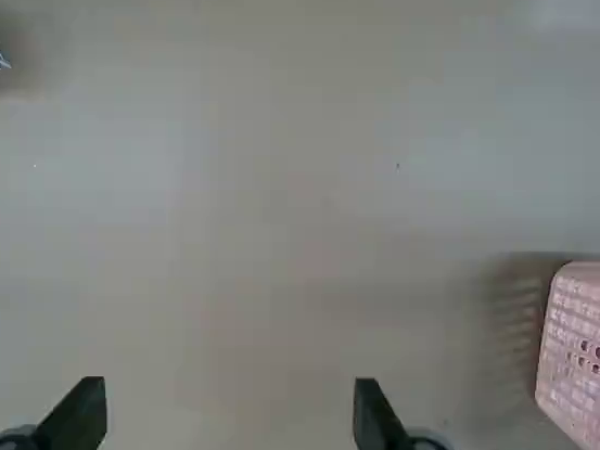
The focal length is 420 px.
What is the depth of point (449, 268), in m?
0.603
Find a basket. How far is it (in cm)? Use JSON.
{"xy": [573, 350], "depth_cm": 53.6}
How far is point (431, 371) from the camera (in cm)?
62.3
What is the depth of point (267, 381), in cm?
62.6
